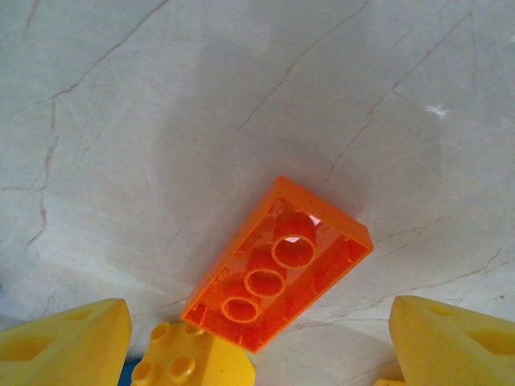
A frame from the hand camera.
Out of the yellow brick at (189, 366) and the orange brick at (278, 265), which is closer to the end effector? the orange brick
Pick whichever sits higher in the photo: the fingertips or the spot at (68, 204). the spot at (68, 204)
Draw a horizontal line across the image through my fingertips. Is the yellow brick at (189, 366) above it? no
